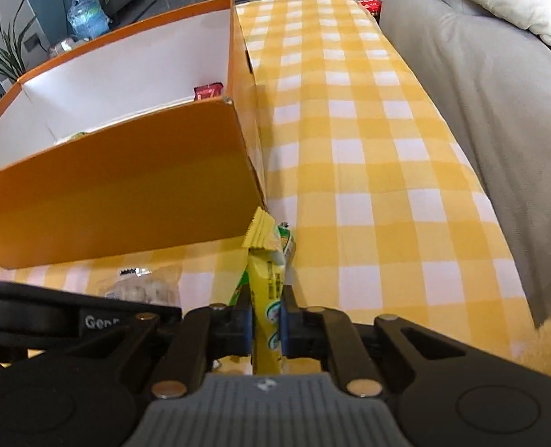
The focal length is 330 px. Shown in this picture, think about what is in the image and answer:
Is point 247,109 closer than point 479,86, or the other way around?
point 247,109

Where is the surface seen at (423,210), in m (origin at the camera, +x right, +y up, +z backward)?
(0.108, 0.009, -0.227)

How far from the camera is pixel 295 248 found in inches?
8.90

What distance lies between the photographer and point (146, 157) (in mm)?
176

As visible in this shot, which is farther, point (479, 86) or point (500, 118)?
point (479, 86)

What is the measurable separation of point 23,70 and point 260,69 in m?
1.836

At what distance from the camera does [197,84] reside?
354 millimetres

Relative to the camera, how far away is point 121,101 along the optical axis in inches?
14.05

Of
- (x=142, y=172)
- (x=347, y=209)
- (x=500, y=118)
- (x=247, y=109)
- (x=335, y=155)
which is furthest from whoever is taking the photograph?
(x=500, y=118)

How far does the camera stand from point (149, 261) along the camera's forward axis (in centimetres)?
24.2

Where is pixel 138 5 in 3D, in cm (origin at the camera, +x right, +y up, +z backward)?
(-126.7, 202.2, -242.8)

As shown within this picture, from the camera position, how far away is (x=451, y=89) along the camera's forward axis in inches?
18.37

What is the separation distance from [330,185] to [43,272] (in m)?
0.268

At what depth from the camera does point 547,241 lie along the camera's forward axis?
10.86 inches

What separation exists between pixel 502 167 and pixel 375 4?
28.02 inches

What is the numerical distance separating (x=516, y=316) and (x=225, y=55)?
1.180 feet

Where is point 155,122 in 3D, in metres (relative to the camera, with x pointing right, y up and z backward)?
(-0.062, 0.052, -0.159)

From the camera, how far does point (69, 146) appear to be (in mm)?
161

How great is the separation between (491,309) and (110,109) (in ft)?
1.435

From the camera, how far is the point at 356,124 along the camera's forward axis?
0.292 metres

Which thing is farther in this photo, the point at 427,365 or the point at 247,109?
the point at 247,109

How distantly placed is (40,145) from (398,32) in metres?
0.750

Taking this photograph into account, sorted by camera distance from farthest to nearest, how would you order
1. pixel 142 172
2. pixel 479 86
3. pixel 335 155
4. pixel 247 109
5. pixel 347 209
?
pixel 479 86
pixel 335 155
pixel 347 209
pixel 247 109
pixel 142 172
